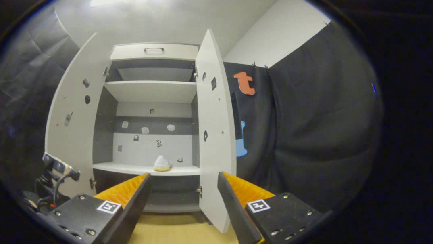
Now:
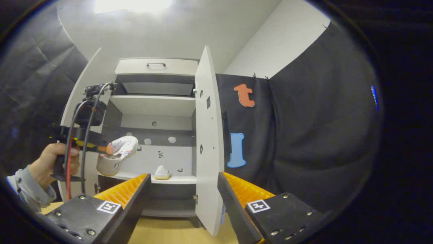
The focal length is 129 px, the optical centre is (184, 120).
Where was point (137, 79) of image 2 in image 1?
[133, 65]
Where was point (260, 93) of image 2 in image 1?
[260, 82]
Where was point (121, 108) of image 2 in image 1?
[117, 95]
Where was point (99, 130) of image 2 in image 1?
[93, 119]
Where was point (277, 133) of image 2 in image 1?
[278, 122]
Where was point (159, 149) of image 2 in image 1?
[157, 138]
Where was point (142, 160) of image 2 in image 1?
[140, 151]
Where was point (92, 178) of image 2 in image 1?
[87, 172]
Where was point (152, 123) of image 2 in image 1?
[150, 110]
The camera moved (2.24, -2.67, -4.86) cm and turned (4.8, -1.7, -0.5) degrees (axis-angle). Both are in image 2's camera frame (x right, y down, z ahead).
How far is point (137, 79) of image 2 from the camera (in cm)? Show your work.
In image 1: (133, 65)
Lens distortion: too large to triangulate
Depth ~ 76.7 cm
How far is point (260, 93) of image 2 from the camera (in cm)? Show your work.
In image 1: (260, 82)
Lens distortion: too large to triangulate
Depth ~ 119.4 cm
